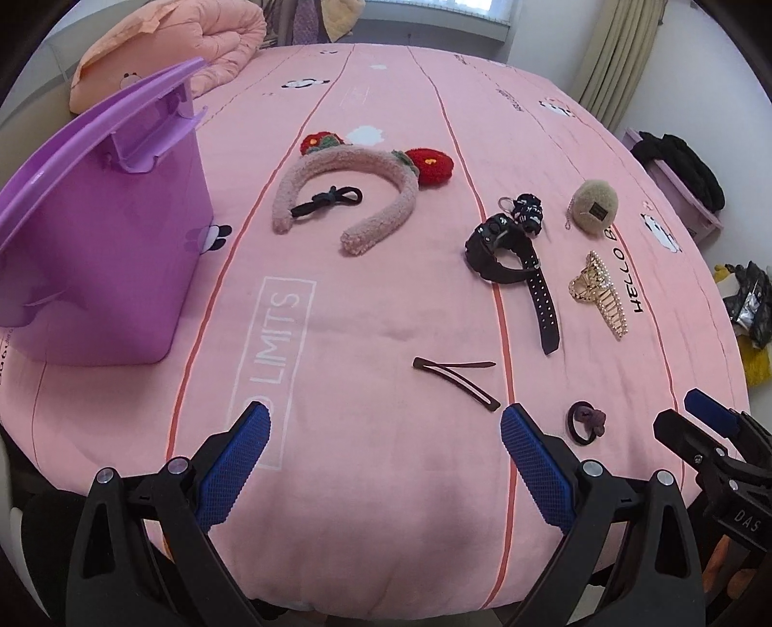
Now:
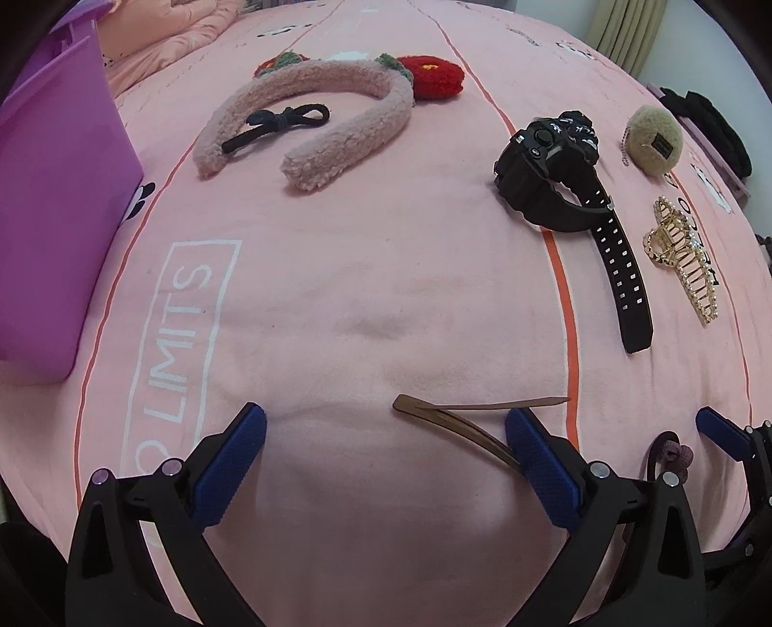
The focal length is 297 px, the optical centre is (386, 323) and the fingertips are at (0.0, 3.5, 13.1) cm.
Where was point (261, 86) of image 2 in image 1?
[310, 162]
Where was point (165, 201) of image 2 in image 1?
[247, 243]
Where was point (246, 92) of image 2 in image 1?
[301, 167]
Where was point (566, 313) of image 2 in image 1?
[502, 330]
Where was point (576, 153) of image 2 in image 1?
[519, 232]
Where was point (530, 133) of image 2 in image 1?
[486, 226]
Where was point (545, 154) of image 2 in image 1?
[495, 238]
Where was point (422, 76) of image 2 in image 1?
[425, 170]
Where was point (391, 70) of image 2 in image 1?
[404, 165]
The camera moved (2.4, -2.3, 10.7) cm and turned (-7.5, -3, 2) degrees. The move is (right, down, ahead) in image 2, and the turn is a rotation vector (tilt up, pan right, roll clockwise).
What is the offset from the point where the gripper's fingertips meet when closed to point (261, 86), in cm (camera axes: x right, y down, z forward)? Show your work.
Same point in image 1: (310, 162)
Lens distortion: too large to triangulate
Depth by eye ≈ 17.0 cm
Right of the camera ≈ -10.4 cm
Down from the camera ≈ -19.7 cm
From the fingertips = (right, down, depth) - fingertips = (-10.4, -19.7, 17.0) - (0.0, 3.5, 13.1) = (-10.4, -23.2, 3.9) cm
Between the fingers? no
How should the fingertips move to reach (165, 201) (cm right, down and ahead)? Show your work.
Same point in image 1: (247, 243)
Lens distortion: too large to triangulate
Depth by eye ≈ 14.7 cm
Right of the camera ≈ -15.0 cm
Down from the camera ≈ -8.3 cm
From the fingertips = (right, down, depth) - fingertips = (-15.0, -8.3, 14.7) - (0.0, 3.5, 13.1) = (-15.0, -11.8, 1.6) cm
Between the fingers? no
